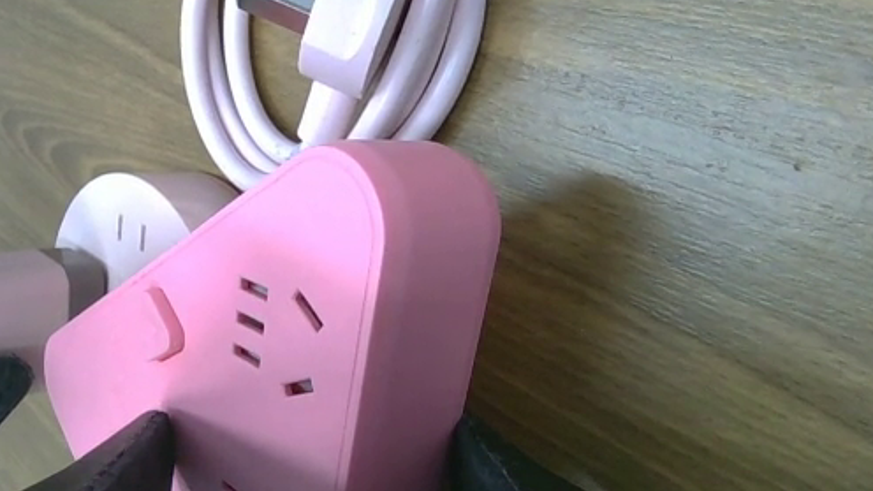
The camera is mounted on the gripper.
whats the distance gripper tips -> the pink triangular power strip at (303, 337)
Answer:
Approximately 4.2 centimeters.
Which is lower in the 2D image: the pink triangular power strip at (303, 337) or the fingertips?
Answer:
The fingertips.
